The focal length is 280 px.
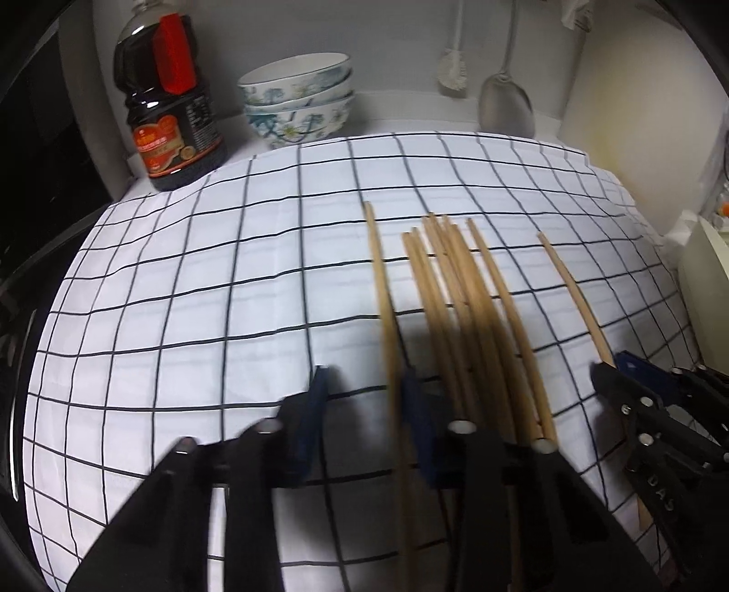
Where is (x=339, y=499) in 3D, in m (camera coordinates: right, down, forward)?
(-0.010, 0.082, 0.096)

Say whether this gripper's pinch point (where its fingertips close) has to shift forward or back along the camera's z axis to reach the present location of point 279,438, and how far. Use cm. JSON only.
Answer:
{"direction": "back", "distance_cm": 5.7}

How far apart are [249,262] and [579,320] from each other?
223 millimetres

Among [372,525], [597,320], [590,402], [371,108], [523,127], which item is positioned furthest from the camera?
[371,108]

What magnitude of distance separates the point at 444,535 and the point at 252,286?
0.548 ft

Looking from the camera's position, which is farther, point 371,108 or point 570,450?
point 371,108

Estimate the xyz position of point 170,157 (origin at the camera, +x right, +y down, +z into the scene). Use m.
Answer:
(-0.197, -0.149, 0.204)

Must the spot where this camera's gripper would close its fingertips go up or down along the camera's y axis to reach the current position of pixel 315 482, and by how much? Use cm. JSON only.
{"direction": "down", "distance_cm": 4.1}

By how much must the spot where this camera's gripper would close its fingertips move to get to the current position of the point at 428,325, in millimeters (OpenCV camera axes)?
(34, -23, 13)

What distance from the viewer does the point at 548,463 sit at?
55 millimetres

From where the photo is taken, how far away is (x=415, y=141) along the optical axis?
237 mm

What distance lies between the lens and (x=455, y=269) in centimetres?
16.4

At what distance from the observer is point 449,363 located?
0.429 feet

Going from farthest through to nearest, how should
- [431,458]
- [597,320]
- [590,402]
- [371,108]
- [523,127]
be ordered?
[371,108]
[523,127]
[597,320]
[590,402]
[431,458]

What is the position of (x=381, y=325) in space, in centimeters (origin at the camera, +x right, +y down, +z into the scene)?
(0.9, 1.1, 14.4)

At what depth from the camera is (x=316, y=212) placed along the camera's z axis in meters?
0.195

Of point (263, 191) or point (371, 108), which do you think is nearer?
point (263, 191)

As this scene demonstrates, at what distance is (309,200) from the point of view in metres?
0.203

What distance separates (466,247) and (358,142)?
0.485ft

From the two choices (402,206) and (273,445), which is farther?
(402,206)

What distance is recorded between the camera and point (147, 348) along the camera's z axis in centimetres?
13.3

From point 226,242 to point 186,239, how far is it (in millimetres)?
42

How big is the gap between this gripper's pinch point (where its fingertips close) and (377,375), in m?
0.007

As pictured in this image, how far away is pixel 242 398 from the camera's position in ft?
0.397

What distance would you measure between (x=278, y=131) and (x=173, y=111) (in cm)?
11.3

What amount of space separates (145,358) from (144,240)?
12.2 cm

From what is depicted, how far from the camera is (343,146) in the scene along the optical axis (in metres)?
0.229
